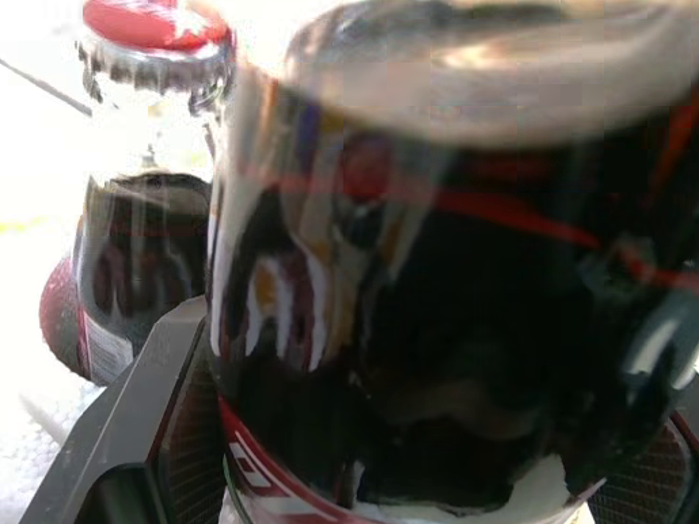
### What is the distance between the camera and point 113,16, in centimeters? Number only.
10.1

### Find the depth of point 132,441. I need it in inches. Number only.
2.4

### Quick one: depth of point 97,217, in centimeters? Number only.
12.9

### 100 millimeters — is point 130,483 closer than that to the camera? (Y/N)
Y

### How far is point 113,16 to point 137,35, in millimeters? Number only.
7

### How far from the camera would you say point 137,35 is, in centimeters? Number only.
10.0

